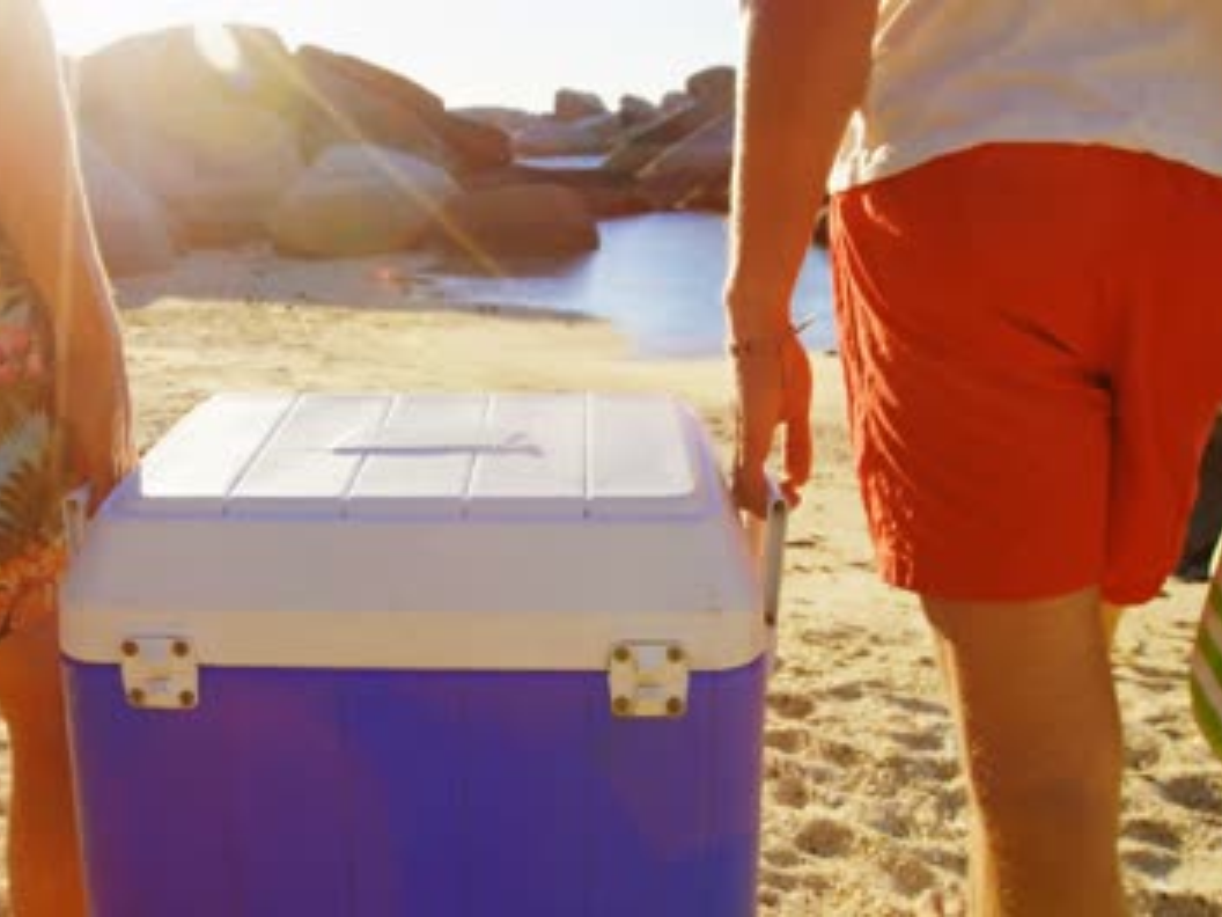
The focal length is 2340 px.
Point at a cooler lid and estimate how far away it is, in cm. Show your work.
Location: (418, 533)
Endpoints: (85, 540), (737, 533)
Apparent size = √((737 − 85)² + (540 − 533)²) = 652 px
Actual size ≈ 57.5 cm
Distance from the camera = focal length × actual size ÷ apparent size = 2340 × 57.5 ÷ 652 = 206.4 cm
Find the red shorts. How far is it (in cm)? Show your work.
Location: (1043, 359)
Endpoints: (935, 595), (1136, 154)
Apparent size = √((1136 − 935)² + (595 − 154)²) = 485 px
Actual size ≈ 44.6 cm
Distance from the camera = focal length × actual size ÷ apparent size = 2340 × 44.6 ÷ 485 = 215.2 cm
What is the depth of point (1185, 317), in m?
2.13
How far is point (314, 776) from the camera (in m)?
2.06
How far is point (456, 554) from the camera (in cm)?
204.7
